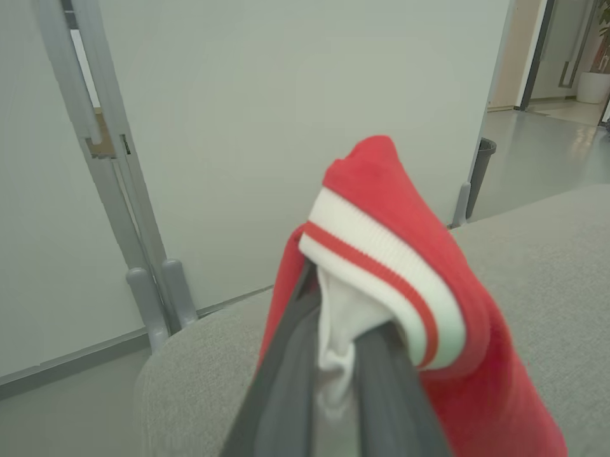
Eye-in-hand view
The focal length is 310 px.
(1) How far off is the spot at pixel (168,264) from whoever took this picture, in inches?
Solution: 26.3 in
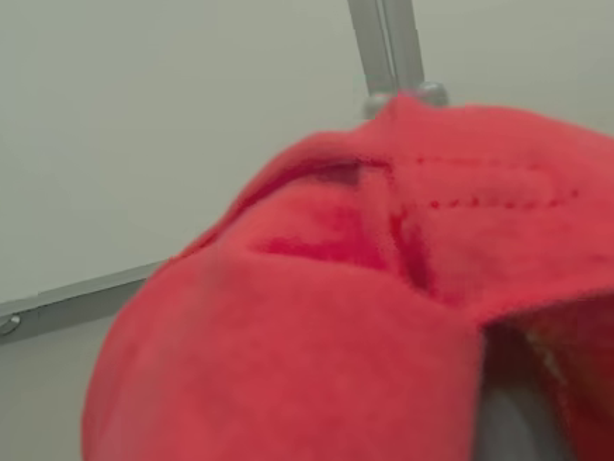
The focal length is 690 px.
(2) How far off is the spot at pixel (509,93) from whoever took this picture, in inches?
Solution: 34.1 in
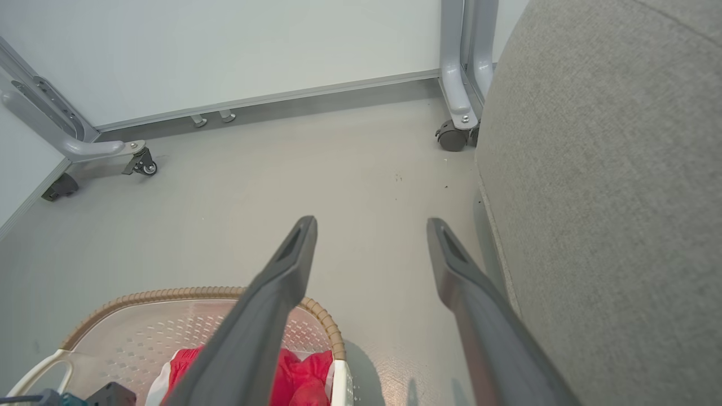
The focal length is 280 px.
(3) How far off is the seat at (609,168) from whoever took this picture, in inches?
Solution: 5.4 in
